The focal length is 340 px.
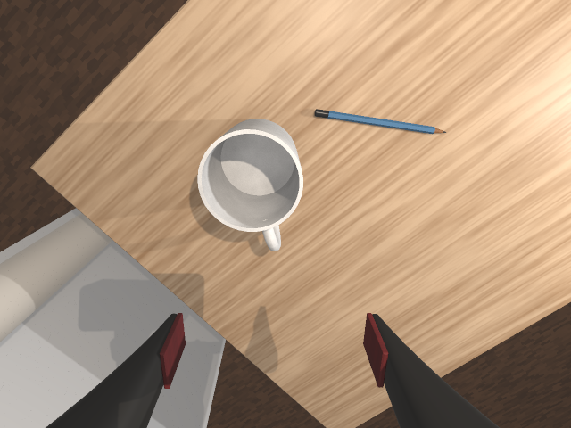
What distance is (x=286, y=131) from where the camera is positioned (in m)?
0.337

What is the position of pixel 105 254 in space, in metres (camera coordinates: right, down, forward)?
(-0.444, 0.100, 0.833)

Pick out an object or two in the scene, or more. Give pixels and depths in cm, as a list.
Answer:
- pencil (376, 121): 32.9 cm
- mug (252, 178): 35.0 cm

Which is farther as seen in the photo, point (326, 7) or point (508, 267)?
point (508, 267)

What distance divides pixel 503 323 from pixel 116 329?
2.323ft

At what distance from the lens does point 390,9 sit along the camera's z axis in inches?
11.86

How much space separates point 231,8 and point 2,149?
1.163 m

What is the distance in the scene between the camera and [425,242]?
38.2 centimetres

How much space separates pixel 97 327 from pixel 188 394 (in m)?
0.253

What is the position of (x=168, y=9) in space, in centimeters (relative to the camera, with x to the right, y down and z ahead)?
(-33.1, -57.8, 95.1)

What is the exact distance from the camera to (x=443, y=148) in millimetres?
345

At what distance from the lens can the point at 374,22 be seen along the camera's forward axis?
30.5cm

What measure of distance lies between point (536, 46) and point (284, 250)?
314 millimetres

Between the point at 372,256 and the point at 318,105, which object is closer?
the point at 318,105

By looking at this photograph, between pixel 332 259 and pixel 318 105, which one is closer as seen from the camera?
pixel 318 105

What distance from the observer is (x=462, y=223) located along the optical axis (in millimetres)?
375

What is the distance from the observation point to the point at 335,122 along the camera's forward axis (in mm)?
335

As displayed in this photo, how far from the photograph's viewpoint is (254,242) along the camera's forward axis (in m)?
0.379
